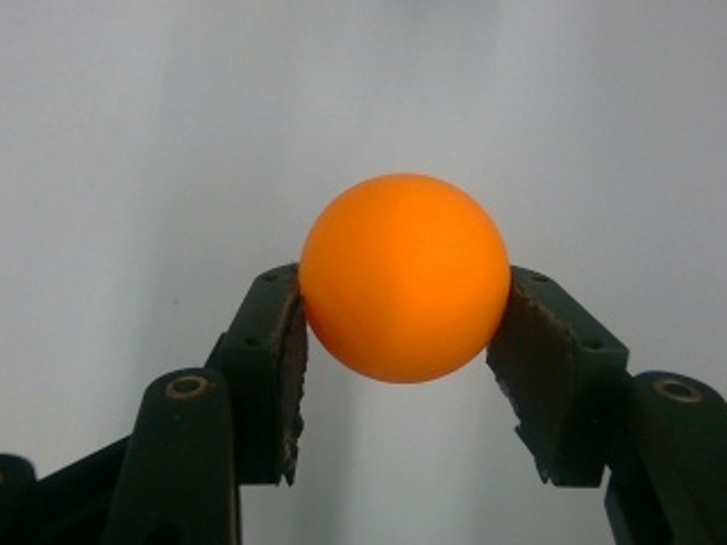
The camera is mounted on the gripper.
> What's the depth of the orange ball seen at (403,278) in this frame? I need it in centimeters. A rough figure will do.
about 7 centimeters
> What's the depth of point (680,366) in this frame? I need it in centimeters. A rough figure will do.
about 21 centimeters
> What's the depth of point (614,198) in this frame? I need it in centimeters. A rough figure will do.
about 22 centimeters
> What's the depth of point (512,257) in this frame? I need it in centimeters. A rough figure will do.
about 22 centimeters
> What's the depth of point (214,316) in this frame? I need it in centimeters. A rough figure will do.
about 22 centimeters
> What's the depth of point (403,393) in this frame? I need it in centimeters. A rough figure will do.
about 21 centimeters
